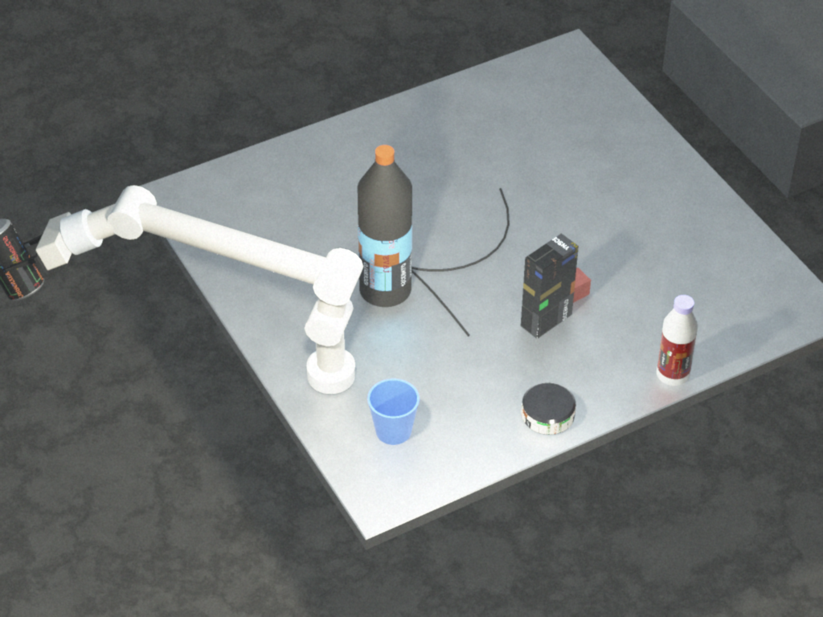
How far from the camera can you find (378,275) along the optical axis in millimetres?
3257

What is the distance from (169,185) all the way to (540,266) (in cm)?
74.2

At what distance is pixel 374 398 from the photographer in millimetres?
3093

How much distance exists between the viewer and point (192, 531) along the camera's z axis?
382.3 cm

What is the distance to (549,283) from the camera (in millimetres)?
3183

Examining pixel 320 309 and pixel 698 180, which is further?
pixel 698 180

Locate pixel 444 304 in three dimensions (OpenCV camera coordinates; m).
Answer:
(0.056, -0.007, 3.311)

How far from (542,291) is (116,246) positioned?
145.1 cm

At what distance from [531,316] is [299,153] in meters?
0.591

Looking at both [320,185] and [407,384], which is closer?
[407,384]

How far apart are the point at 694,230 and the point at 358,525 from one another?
854 mm

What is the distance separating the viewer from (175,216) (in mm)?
3127

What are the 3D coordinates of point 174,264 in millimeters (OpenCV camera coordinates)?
(-516, -95, 4311)

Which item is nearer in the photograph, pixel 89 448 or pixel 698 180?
pixel 698 180

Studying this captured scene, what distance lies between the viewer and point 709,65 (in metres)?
4.558

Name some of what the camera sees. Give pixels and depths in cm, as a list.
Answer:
- box [549, 285]: 318.8 cm

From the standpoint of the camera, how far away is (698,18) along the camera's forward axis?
4559mm

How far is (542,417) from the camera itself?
3104 millimetres
